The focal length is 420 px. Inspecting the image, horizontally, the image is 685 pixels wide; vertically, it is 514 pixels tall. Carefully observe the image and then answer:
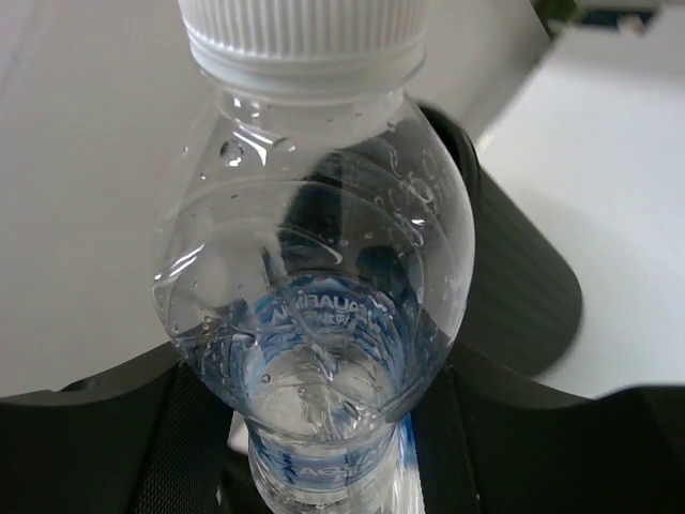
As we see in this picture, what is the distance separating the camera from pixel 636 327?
40.9 centimetres

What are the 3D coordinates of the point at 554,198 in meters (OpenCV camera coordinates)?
(0.268, -0.082, 0.527)

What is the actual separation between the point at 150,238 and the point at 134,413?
21.80 inches

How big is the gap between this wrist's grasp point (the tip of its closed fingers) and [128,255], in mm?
506

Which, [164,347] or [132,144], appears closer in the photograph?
[164,347]

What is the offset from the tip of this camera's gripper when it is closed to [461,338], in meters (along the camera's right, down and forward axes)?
(0.092, 0.038, 0.153)

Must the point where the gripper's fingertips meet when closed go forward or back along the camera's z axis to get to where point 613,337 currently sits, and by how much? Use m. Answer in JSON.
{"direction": "forward", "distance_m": 0.271}

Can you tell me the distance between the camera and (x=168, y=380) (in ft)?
0.270

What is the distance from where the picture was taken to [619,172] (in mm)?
476

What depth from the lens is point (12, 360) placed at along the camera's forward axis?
582 mm

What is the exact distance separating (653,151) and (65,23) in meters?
0.628

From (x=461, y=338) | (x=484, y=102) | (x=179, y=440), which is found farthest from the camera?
(x=484, y=102)

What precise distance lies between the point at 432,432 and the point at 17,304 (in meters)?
0.632

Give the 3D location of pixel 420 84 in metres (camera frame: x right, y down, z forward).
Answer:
(0.111, -0.258, 0.600)

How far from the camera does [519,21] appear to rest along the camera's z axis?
60.7cm

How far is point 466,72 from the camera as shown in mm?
619

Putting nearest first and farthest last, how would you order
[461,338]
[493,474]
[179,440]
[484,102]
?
1. [493,474]
2. [179,440]
3. [461,338]
4. [484,102]

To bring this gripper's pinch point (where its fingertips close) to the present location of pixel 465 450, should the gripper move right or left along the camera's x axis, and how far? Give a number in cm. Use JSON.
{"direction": "right", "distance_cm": 2.6}

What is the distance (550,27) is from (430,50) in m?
0.210

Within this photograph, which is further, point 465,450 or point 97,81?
point 97,81

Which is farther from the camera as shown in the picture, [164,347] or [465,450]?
[164,347]

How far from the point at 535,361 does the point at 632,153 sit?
276 millimetres

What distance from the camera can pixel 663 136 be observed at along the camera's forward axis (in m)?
0.455

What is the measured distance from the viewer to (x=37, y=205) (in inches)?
19.14

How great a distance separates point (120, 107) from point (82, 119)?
0.136ft

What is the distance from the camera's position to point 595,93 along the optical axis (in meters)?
0.536

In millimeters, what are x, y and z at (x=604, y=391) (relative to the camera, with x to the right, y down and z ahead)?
(257, 126, 408)
